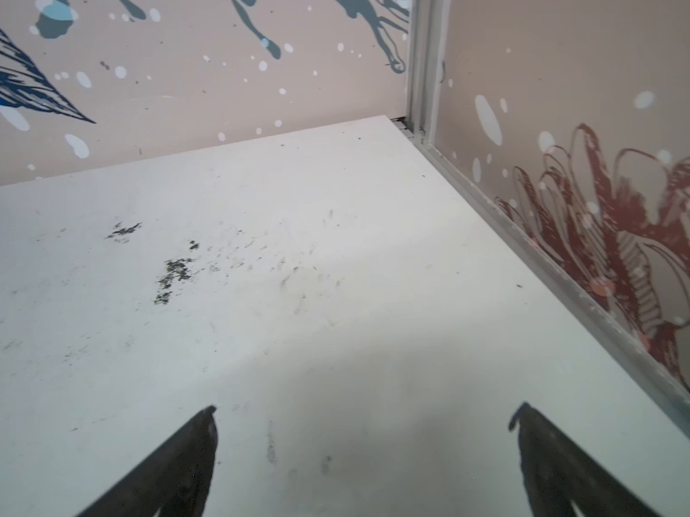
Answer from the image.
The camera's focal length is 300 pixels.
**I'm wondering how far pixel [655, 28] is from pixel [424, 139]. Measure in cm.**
Around 30.9 cm, point to point.

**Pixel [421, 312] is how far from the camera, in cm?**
Pixel [421, 312] sits about 22.4 cm away.

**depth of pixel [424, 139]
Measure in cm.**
The depth is 46.7 cm.

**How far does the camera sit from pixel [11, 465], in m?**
The camera is 0.184 m from pixel [11, 465].

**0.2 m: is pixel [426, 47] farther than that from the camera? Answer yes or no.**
Yes.

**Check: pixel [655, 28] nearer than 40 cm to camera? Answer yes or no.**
Yes.

